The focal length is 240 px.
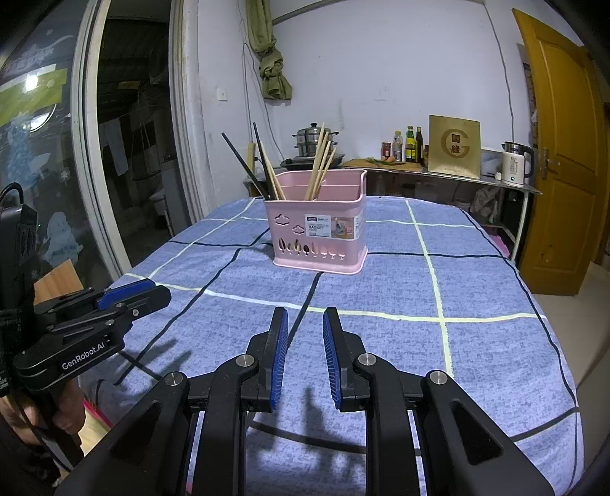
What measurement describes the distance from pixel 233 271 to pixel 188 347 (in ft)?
0.518

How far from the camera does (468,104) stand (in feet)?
3.382

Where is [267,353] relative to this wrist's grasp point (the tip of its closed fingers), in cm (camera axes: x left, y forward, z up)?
(1.5, -4.6, 0.0)

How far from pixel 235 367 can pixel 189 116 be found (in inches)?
55.59

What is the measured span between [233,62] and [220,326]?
1.622 meters

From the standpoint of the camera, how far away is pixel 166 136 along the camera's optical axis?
2.249 m

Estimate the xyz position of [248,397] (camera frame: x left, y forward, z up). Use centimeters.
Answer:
(1.7, 6.3, -4.4)

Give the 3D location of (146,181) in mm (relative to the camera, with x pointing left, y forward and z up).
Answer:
(2245, 2696, 1067)

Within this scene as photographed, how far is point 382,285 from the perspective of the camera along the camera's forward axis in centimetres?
30.3

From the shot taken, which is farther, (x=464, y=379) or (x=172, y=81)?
(x=172, y=81)

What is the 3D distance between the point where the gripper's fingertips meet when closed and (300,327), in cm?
13.5

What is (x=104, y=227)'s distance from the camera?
0.763 meters

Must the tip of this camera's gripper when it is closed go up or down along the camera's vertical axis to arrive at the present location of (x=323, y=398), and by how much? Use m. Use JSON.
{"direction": "down", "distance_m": 0.086}

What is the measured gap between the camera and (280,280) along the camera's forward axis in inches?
13.51

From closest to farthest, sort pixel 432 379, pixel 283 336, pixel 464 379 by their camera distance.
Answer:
pixel 432 379
pixel 283 336
pixel 464 379

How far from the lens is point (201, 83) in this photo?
3.170 ft

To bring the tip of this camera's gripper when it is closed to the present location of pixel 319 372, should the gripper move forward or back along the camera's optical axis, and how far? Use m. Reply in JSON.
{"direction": "forward", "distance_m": 0.071}

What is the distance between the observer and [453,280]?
28.7 cm

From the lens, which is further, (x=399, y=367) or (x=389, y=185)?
(x=389, y=185)

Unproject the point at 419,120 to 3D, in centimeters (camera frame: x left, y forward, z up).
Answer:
(-78.9, 126.0, 92.1)

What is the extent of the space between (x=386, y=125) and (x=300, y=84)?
731 millimetres

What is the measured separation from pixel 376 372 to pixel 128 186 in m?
3.628

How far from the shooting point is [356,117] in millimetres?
1436

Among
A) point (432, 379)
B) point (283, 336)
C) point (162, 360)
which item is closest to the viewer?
point (432, 379)

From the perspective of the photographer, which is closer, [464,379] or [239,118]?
[464,379]

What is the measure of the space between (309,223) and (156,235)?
3.007 m

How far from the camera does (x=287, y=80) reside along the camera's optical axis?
146.3 centimetres
